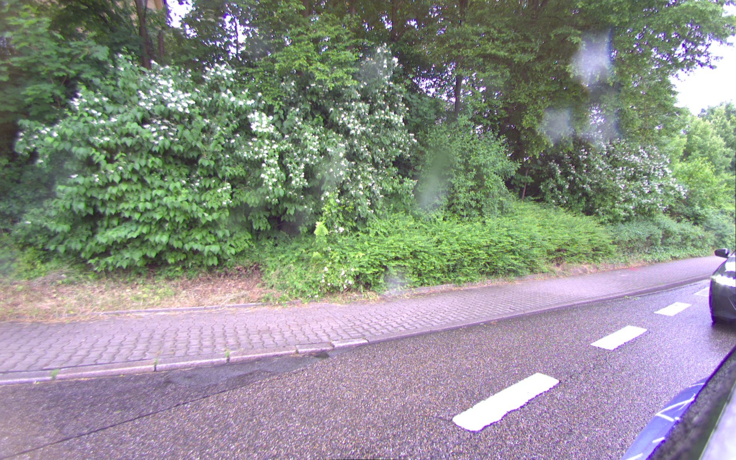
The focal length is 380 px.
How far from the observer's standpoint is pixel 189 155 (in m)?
6.39

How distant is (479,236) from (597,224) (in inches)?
225

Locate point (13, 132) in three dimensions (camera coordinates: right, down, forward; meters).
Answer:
(-6.71, -1.72, 7.29)

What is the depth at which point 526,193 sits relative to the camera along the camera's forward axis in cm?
1496

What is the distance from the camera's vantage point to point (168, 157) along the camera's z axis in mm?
6730

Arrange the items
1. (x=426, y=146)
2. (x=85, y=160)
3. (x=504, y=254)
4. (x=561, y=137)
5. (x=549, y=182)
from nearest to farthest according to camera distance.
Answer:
(x=85, y=160), (x=504, y=254), (x=426, y=146), (x=561, y=137), (x=549, y=182)

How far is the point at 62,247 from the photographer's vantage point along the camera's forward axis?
5.98 m

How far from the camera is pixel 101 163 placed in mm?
5506

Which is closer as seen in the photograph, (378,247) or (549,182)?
(378,247)

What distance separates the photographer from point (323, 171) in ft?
22.5

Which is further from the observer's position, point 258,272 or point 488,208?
point 488,208

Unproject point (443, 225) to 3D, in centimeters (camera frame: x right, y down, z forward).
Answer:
(174, -1, 829)

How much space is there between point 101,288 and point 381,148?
224 inches

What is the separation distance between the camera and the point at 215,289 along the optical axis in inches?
251

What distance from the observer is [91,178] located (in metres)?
5.69

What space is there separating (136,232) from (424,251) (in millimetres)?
5136

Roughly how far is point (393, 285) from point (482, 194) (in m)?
3.36

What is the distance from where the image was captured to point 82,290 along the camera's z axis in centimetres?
592

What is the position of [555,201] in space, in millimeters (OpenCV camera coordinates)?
(6494, -779, 12855)

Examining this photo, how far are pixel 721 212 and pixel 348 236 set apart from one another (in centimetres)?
2336

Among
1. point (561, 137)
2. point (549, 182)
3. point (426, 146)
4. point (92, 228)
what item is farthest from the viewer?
point (549, 182)

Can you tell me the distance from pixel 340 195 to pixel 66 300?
15.0ft

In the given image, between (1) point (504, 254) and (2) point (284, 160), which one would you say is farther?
(1) point (504, 254)
